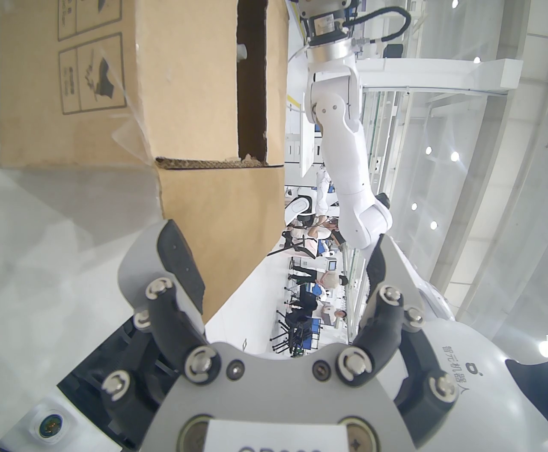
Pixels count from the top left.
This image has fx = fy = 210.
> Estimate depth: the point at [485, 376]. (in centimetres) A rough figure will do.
27 centimetres
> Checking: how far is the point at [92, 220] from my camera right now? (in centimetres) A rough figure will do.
22 centimetres
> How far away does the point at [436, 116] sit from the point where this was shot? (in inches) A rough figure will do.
217 inches
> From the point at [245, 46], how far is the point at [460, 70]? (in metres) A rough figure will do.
6.93 metres
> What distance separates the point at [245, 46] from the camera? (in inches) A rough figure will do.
10 inches
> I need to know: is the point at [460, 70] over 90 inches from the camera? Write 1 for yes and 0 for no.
1
